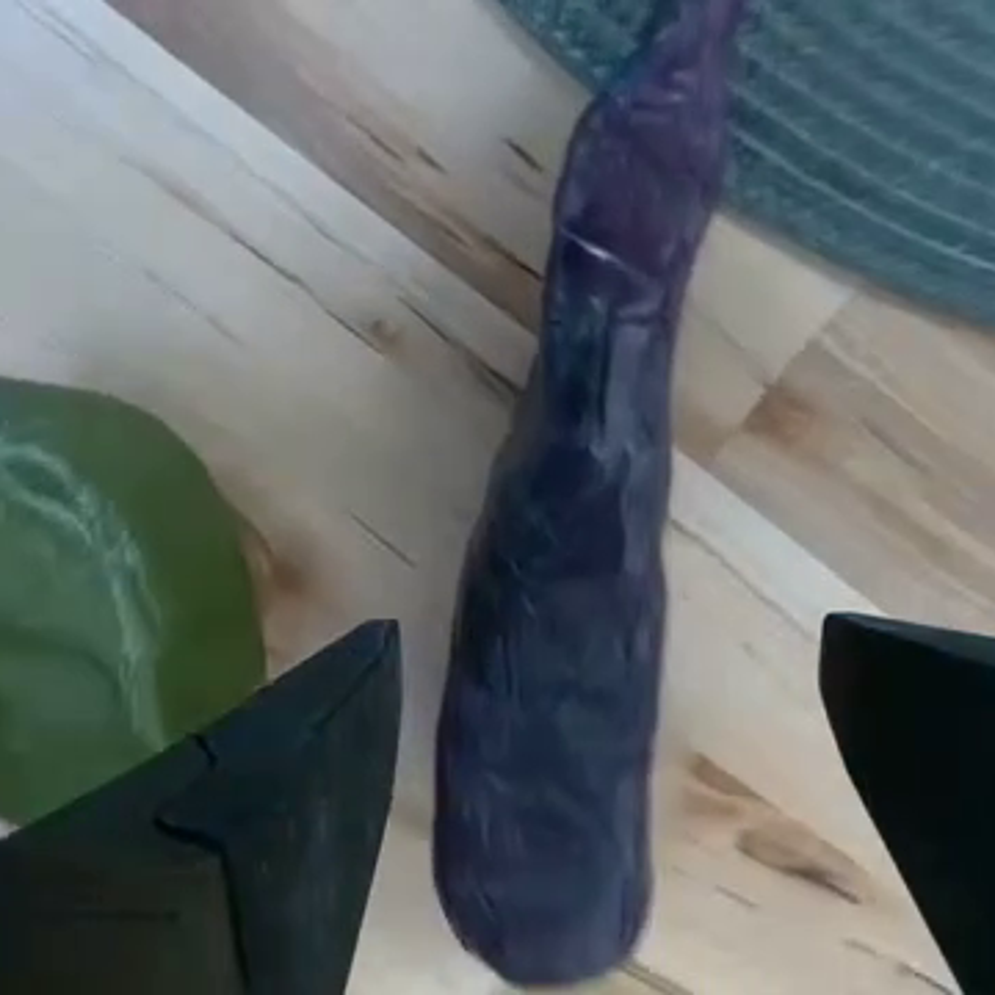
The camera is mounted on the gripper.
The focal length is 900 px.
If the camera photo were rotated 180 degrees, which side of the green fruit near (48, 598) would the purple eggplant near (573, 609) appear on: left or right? left
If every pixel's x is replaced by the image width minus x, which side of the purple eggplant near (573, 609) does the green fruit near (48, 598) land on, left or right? right
